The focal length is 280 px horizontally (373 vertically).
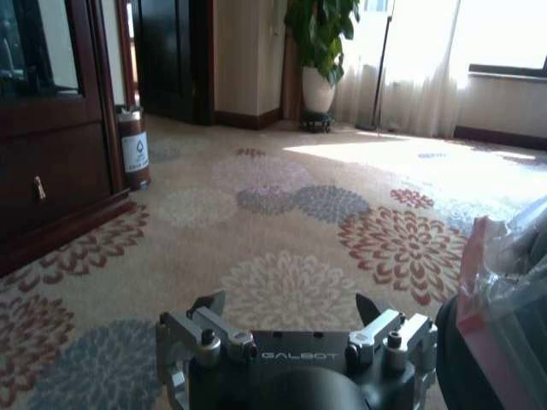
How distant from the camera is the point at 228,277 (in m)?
0.83

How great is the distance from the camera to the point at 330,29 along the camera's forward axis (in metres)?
2.18

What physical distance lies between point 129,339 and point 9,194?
504 millimetres

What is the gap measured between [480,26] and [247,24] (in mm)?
2230

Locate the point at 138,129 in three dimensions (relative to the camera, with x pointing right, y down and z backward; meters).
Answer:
(-0.620, -0.261, -1.237)

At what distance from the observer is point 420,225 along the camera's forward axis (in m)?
1.19

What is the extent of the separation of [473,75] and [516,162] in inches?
35.07

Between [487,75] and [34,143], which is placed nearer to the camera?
[34,143]

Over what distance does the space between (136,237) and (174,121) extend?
1.72 meters

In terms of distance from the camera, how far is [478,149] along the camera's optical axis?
2443 millimetres

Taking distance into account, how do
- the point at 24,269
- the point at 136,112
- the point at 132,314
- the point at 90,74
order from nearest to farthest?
the point at 132,314 < the point at 24,269 < the point at 90,74 < the point at 136,112

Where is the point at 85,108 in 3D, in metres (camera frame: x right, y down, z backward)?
(-0.641, -0.248, -0.922)

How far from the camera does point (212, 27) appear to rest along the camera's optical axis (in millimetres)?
2290

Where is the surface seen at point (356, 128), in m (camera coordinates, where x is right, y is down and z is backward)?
(0.809, -0.603, -2.843)

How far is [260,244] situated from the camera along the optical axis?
98.6cm

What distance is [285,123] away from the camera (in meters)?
2.81

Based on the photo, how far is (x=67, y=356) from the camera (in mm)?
587

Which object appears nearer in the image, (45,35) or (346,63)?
(45,35)

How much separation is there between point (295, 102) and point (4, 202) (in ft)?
8.14

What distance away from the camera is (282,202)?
1282mm

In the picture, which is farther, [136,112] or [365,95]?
[365,95]

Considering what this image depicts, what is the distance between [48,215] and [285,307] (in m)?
0.77

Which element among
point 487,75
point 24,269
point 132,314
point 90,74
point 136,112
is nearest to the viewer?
point 132,314
